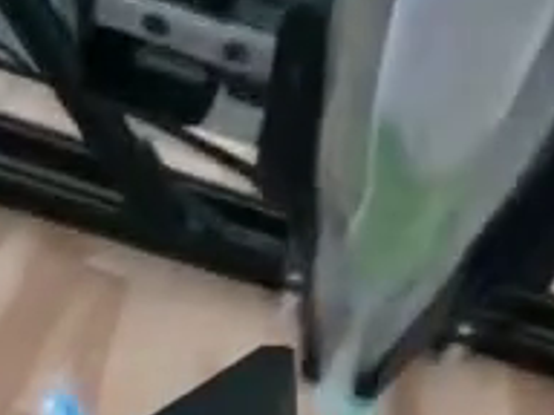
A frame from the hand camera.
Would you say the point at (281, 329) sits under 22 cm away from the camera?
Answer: no
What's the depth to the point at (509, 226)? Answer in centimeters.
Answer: 20.3 cm
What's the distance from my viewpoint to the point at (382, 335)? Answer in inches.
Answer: 6.1 in
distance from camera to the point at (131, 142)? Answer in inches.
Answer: 21.8 in
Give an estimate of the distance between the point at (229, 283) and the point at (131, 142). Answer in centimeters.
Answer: 10.1 cm
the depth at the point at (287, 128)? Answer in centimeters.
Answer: 21.4 cm
